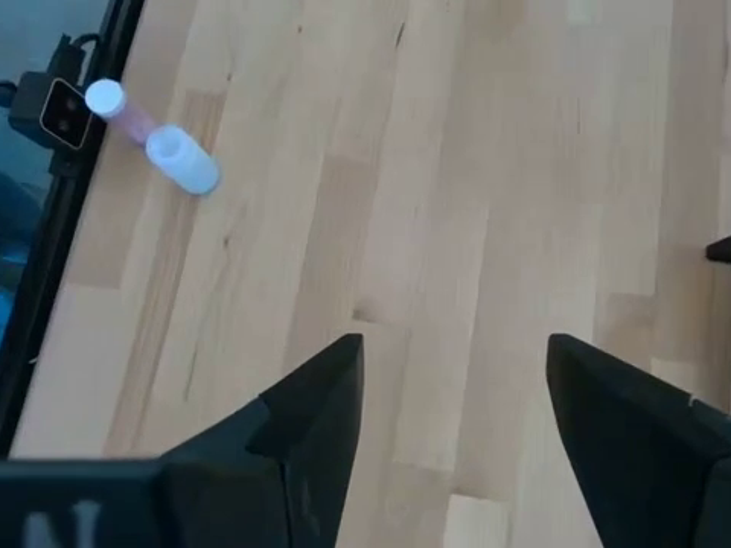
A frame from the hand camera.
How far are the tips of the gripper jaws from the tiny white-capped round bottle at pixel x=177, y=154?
312 millimeters
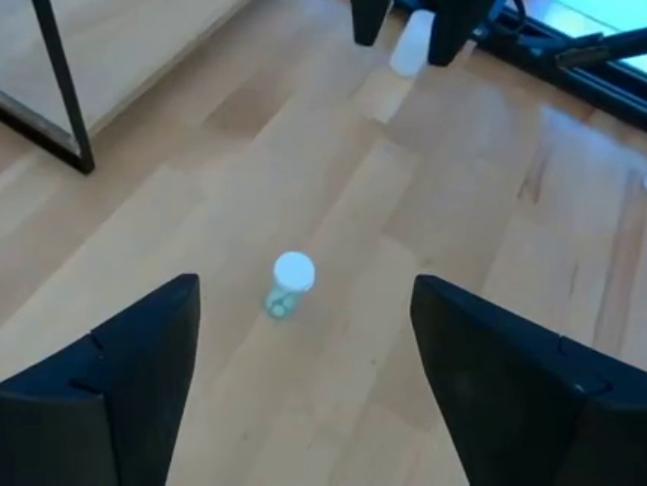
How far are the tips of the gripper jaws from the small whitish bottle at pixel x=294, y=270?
205 millimeters
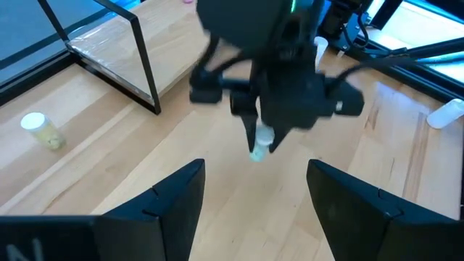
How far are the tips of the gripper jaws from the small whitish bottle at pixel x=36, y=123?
326 millimeters
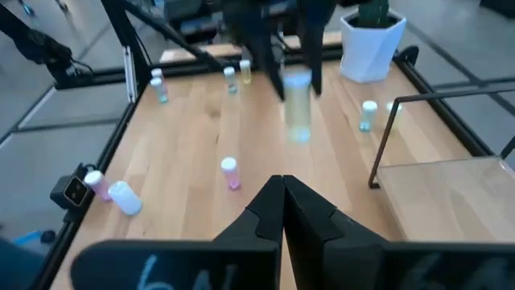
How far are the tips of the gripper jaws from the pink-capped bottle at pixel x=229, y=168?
331 millimeters
